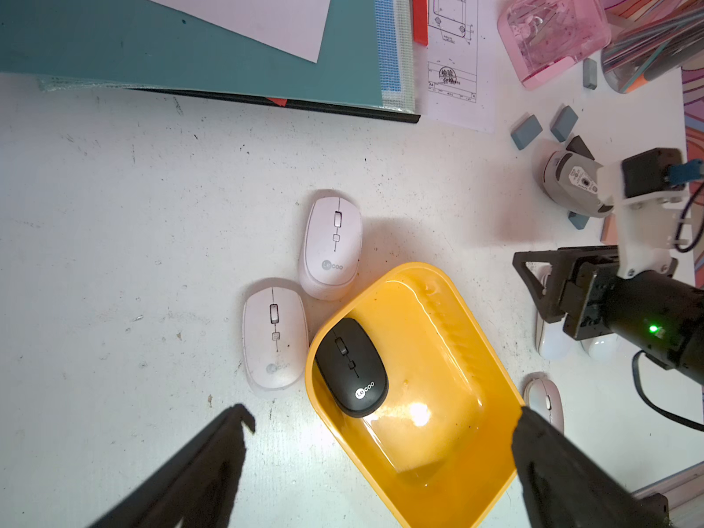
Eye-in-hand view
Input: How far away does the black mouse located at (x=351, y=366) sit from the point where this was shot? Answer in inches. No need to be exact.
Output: 12 inches.
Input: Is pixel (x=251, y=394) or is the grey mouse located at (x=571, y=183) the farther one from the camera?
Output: The grey mouse located at (x=571, y=183).
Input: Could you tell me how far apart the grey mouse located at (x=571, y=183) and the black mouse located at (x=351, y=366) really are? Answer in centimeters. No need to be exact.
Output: 36 centimeters.
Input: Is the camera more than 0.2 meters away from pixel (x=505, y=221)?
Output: Yep.
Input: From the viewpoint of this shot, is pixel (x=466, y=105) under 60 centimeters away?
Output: Yep.
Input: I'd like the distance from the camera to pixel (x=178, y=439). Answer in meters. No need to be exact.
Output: 0.28 meters.
